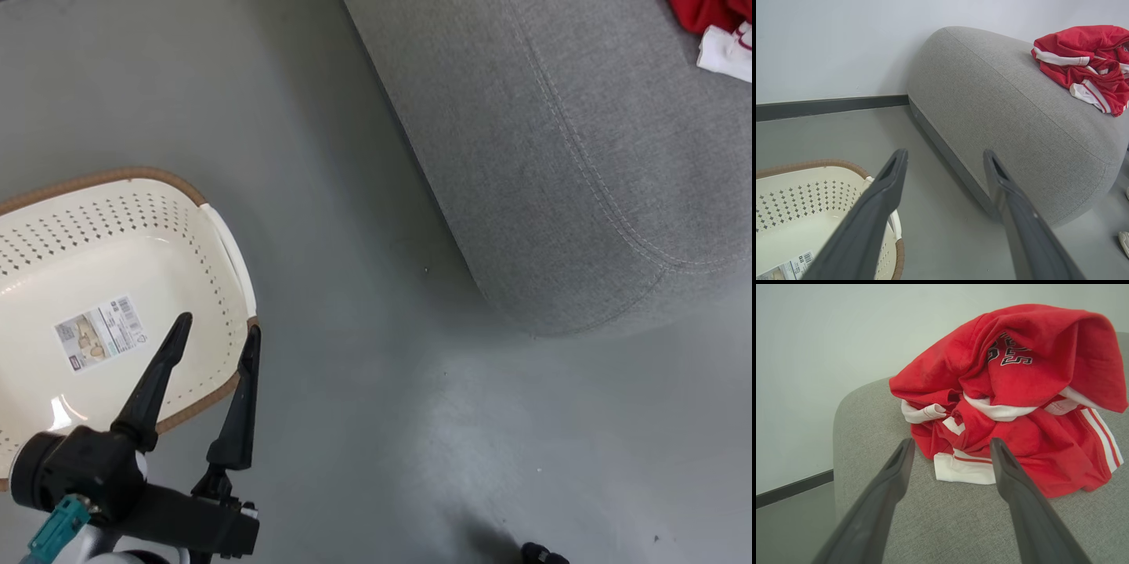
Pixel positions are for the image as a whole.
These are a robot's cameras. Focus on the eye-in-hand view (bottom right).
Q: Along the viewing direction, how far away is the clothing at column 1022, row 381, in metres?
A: 0.131m
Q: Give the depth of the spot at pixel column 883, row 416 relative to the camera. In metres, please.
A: 0.292m
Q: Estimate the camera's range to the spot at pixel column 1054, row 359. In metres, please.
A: 0.123m
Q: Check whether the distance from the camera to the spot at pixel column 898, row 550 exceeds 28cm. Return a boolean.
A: False
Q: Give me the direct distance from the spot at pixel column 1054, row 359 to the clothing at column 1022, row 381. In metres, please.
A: 0.024m
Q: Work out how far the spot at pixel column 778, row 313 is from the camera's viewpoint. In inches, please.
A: 15.0in
